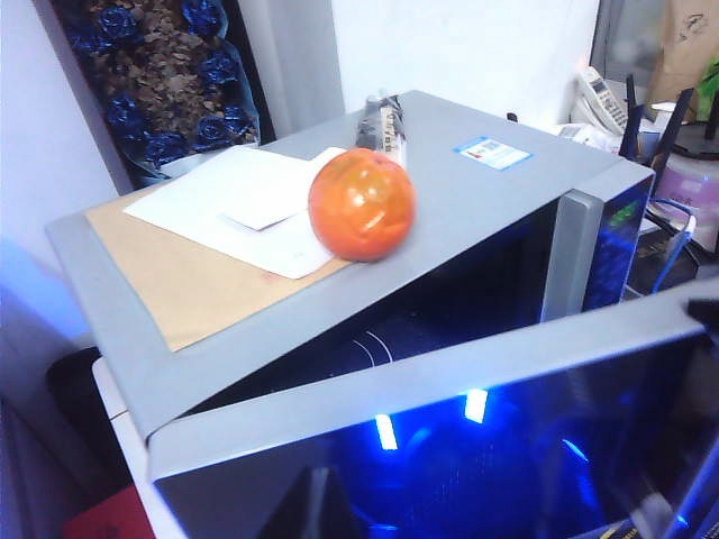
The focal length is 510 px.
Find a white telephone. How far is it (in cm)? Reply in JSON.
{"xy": [595, 100], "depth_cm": 101.8}
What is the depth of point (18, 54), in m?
0.652
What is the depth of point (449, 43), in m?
0.811
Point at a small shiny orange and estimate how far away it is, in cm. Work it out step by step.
Position in the image: (363, 204)
Edge pixels: (361, 147), (361, 261)
Size in the image = 261 − 147 = 114 px
Real size ≈ 8.0 cm
Distance from the camera = focal length × real size ÷ size in the image = 510 × 8.0 ÷ 114 = 35.8 cm
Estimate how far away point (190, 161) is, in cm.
67.2
